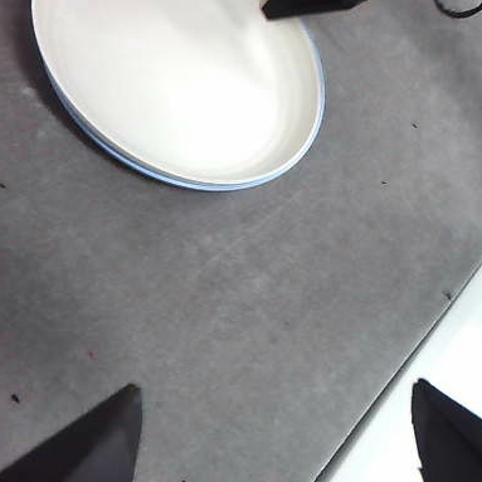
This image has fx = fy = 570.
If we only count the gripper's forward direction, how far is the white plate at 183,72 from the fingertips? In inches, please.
I'd say 13.2in.

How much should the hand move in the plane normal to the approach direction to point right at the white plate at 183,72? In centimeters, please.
It's 7.1cm to the left and 5.4cm up in the gripper's frame.

